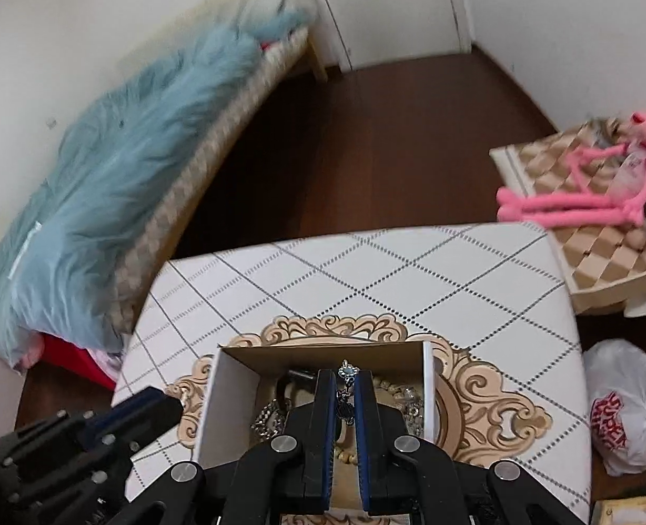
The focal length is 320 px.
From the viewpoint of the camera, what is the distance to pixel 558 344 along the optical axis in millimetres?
226

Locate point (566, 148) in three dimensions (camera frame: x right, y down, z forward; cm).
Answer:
(58.4, -30.2, 59.2)

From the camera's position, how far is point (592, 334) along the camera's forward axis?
0.52m

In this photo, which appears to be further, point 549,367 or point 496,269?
point 496,269

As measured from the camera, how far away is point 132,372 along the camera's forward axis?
1.277 ft

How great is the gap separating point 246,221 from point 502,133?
109.9cm

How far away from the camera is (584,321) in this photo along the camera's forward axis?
1.777ft

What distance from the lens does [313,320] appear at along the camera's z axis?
337 mm

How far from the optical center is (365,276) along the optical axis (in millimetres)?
347

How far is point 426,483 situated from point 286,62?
5.381 feet

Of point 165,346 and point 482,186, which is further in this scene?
point 482,186

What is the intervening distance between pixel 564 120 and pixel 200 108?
117.6cm

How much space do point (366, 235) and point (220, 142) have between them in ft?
2.22

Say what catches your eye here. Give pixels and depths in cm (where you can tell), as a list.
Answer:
- white plastic bag (631, 408)
- blue-stone pendant (346, 372)
- box (220, 392): 25.4 cm

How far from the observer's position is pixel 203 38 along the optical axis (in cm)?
139.0

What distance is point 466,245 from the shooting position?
325 millimetres

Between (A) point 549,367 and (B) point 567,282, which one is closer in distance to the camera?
(A) point 549,367

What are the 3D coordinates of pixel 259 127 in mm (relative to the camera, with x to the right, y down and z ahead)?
(-391, -821, 1823)
